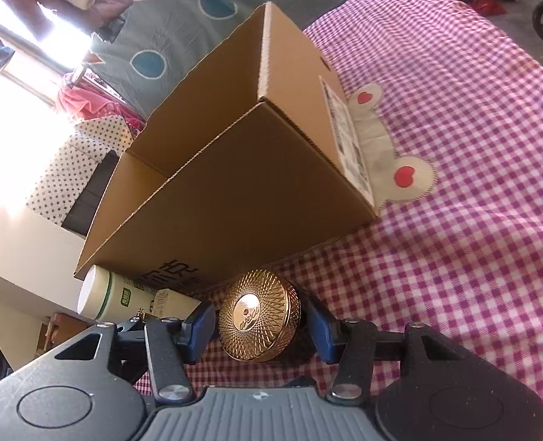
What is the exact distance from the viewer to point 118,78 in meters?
1.422

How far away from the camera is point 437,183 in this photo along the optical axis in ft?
0.511

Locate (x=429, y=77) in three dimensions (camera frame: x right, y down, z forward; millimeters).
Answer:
(129, -117, 195)

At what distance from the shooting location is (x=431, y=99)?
18.4cm

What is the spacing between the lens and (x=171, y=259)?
0.220 meters

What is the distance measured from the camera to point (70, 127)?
1.067 metres

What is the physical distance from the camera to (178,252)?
0.210 metres

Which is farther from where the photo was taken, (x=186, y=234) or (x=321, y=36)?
(x=321, y=36)

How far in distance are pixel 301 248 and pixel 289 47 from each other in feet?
0.463

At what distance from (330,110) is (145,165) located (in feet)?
1.041

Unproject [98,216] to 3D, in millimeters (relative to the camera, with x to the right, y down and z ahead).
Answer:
(-215, -7, 324)

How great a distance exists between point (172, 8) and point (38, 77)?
1.193 m

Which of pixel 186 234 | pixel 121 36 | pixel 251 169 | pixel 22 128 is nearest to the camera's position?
pixel 251 169

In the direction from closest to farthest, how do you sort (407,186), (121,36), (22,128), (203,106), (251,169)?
(251,169) → (407,186) → (203,106) → (121,36) → (22,128)

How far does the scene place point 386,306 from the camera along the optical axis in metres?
0.143

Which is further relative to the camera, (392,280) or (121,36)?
(121,36)

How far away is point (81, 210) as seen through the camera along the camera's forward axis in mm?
1015

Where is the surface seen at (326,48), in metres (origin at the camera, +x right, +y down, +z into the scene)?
(0.074, -0.228, 0.339)

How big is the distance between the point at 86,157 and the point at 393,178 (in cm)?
126.6

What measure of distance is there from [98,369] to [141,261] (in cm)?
18.0

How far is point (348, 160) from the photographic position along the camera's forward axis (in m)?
0.167

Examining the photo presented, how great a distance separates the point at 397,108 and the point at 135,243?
223 millimetres

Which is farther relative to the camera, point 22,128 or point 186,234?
point 22,128
